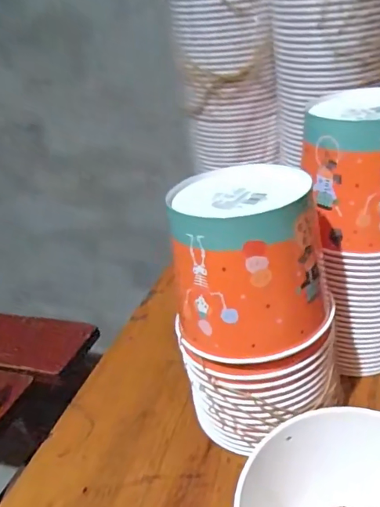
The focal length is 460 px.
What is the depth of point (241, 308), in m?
0.390
